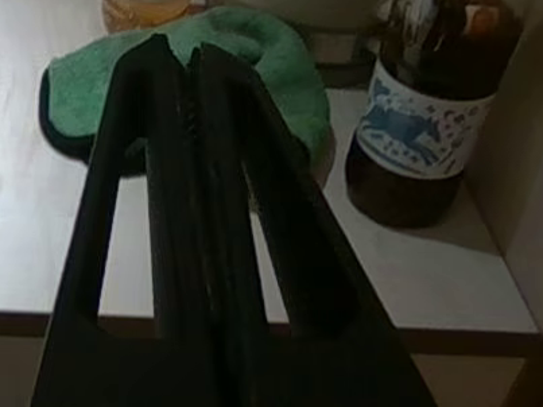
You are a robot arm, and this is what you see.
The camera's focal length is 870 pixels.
**How far away does the point at [302, 74] sit from the point where this was shot?**
541 mm

**Work out which of the point at [496, 236] and the point at [453, 80] is closer to the camera.**
the point at [453, 80]

**Estimate the distance between the camera and the point at [8, 158].**
499 mm

**Tell me the distance between the camera and the point at [42, 290].**
434 mm

